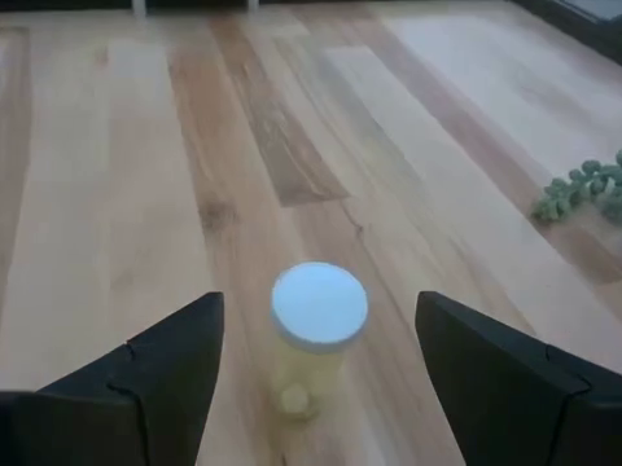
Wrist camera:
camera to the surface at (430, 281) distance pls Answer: Maybe 0.202 metres.
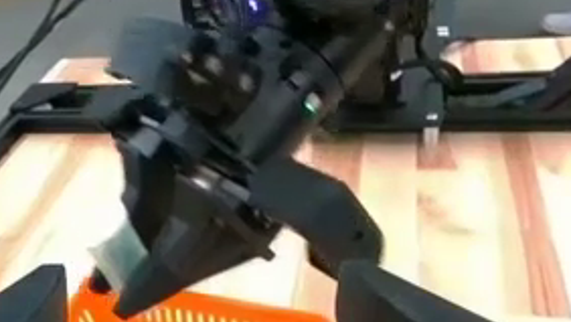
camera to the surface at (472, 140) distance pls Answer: Maybe 0.596 metres.
